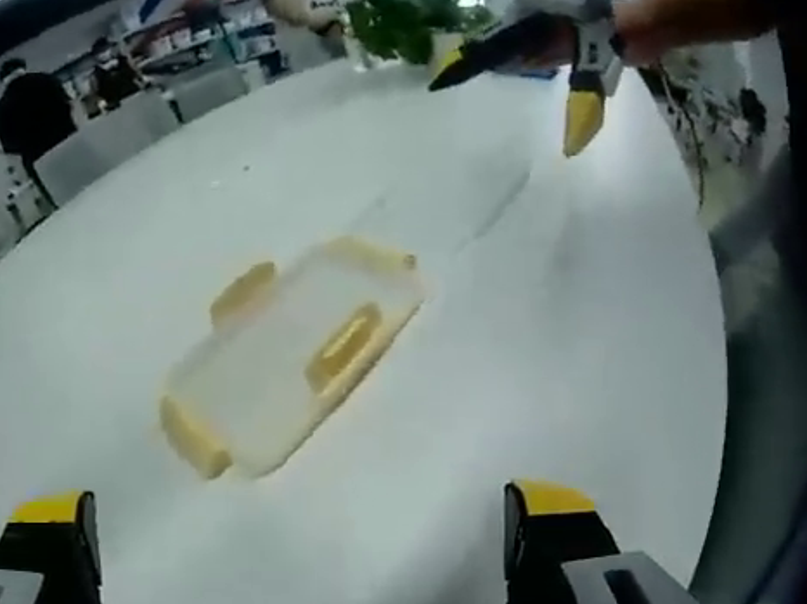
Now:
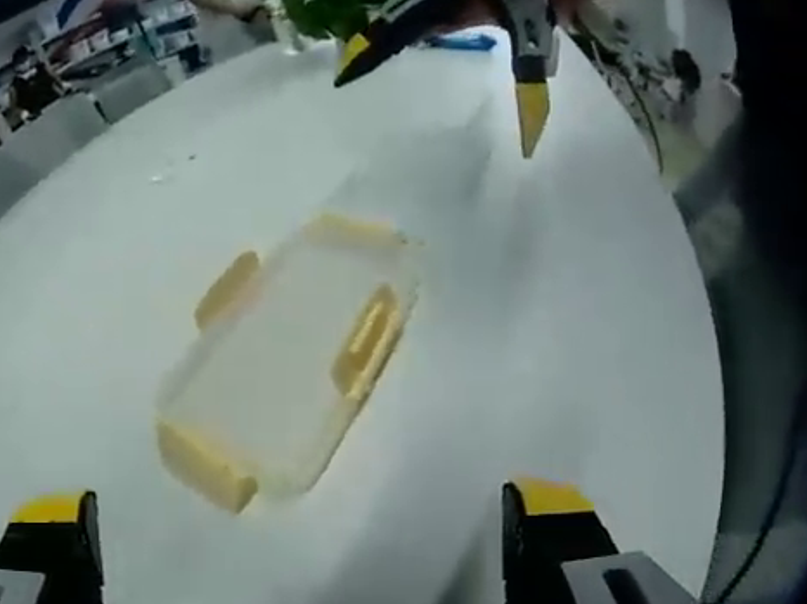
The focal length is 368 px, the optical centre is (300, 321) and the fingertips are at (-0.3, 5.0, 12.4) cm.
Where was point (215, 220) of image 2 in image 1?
[253, 229]
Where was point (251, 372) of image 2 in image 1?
[249, 367]
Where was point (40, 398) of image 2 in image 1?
[71, 367]
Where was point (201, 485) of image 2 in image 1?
[187, 453]
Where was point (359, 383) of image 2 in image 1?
[334, 384]
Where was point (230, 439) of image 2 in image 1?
[219, 419]
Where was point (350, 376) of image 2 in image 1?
[324, 378]
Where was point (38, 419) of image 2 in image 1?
[66, 384]
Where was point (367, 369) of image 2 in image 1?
[345, 373]
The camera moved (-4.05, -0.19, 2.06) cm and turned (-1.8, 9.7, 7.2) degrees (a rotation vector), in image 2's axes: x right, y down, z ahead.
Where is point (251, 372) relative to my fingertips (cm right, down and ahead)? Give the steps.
In image 1: (249, 367)
Lens distortion: small
Without the rotation = (249, 367) rotated by (1.8, -9.7, -7.2) degrees = (190, 367)
Parallax in x = 190 − 251 = -61 px
Pixels from centre = 190 − 300 = -110 px
Depth = (focal length × move right − pixels from centre × move ahead) / parallax = (368 × (-4.05) − (-110) × 2.06) / (-61) = (-1490.4 − (-226.6)) / (-61) = -1263.8 / (-61) = 20.7 cm
Right of the camera = (x − centre x) × depth / focal length = (251 − 300) × 20.7 / 368 = -2.8 cm
Down from the camera = (y − centre y) × depth / focal length = (372 − 321) × 20.7 / 368 = 2.9 cm
Offset = (right, down, depth) − fingertips = (-2.8, 2.9, 20.7) − (-0.3, 5.0, 12.4) = (-2.5, -2.1, 8.3) cm
Is that point where the fingertips would close? no
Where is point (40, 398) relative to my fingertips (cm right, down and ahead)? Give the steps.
In image 1: (71, 367)
Lens distortion: too large to triangulate
Estimated depth ≈ 24.2 cm
Right of the camera ≈ -21.4 cm
Down from the camera ≈ 6.4 cm
Offset = (right, down, depth) − fingertips = (-21.4, 6.4, 24.2) − (-0.3, 5.0, 12.4) = (-21.1, 1.4, 11.8) cm
Is that point where the fingertips would close? no
